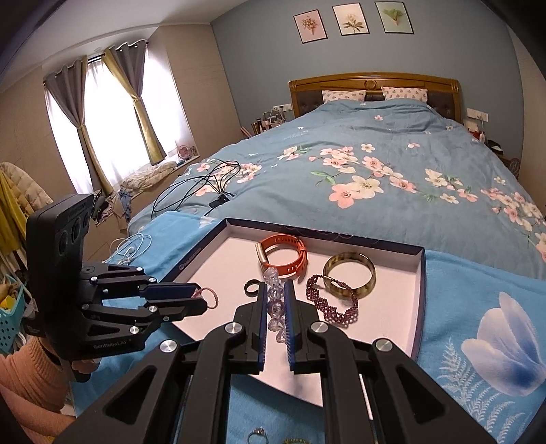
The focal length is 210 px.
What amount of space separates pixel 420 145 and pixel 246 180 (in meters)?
0.845

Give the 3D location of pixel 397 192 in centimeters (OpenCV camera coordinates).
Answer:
(30.8, -11.0, 45.1)

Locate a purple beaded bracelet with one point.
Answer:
[333, 302]

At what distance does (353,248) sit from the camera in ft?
0.799

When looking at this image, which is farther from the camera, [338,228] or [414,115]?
[414,115]

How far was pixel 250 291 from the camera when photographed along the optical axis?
246 millimetres

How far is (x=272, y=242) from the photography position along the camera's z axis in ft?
0.964

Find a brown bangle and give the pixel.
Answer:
(350,270)

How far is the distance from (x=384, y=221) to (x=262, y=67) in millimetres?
2545

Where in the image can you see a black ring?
(252, 287)

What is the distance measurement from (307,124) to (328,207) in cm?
117.6

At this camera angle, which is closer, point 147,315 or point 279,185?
point 147,315

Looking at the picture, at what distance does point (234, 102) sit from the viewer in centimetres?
246.2

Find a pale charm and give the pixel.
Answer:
(209,296)

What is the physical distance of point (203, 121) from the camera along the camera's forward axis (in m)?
2.191

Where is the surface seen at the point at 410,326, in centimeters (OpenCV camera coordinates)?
(13.3, 8.7, 15.9)

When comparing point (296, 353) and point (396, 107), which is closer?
point (296, 353)

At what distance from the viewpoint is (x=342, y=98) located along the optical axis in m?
1.559

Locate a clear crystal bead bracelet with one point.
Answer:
[275,307]

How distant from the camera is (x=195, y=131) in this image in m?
2.153

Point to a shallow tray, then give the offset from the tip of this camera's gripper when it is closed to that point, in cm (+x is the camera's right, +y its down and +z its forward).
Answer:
[420,307], offset (13.4, 2.9, 2.2)

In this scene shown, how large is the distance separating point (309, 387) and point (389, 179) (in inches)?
21.69

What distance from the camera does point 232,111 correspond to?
2.503 metres
